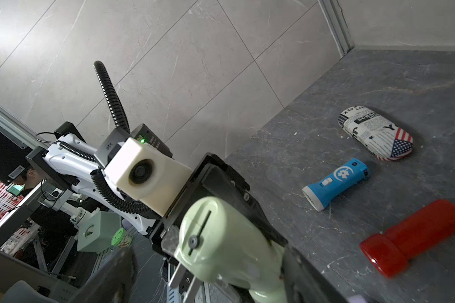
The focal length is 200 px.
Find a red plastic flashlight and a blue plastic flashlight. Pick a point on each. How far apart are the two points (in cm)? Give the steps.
Red plastic flashlight: at (389, 249), depth ≈ 26.5 cm
Blue plastic flashlight: at (321, 191), depth ≈ 37.7 cm
Difference in the image plane ≈ 5.2 cm
Depth difference = 37.7 − 26.5 = 11.2 cm
Total distance = √(difference in the image plane² + depth difference²) = √(5.2² + 11.2²) = 12.3 cm
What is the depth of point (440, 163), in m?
0.318
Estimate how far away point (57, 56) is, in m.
0.609
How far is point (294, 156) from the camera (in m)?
0.534
